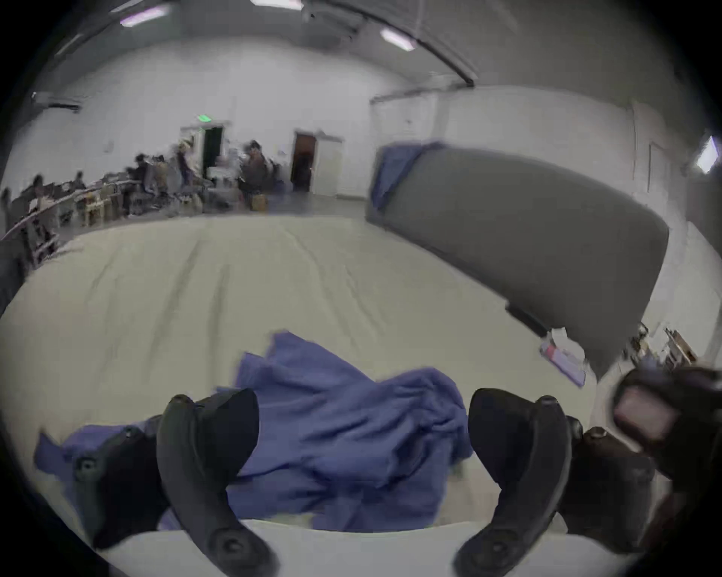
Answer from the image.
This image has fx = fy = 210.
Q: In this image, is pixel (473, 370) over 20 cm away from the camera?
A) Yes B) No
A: A
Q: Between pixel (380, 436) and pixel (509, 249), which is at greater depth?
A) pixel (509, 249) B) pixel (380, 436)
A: A
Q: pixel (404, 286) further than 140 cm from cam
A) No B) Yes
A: A
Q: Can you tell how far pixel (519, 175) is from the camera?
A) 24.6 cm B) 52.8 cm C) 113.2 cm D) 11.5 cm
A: B
